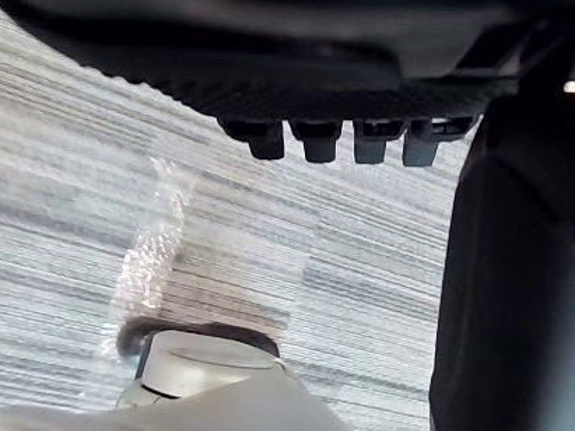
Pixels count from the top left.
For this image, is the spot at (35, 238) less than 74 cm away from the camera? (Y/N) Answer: Y
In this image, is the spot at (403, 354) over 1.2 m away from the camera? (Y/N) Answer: N
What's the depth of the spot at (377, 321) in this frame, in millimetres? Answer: The depth is 576 mm.
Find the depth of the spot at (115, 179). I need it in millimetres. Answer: Depth: 523 mm.
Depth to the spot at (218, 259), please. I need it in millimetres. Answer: 539 mm or so.
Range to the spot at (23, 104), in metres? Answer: It's roughly 0.512 m from the lens.
